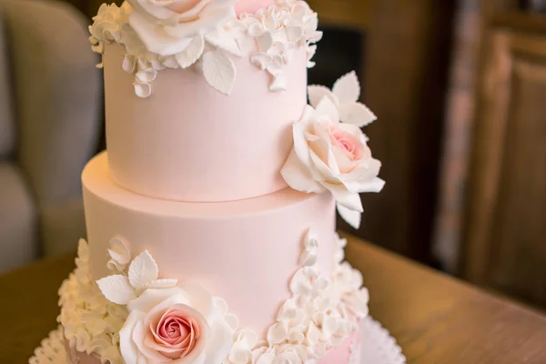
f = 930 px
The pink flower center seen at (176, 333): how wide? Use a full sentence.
In reality, the pink flower center seen at (176, 333) is 3.5 cm wide.
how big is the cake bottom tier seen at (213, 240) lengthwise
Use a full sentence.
The physical length of the cake bottom tier seen at (213, 240) comes to roughly 19.6 cm.
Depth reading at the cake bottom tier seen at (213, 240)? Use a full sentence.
The range from the camera to the cake bottom tier seen at (213, 240) is 71.4 cm.
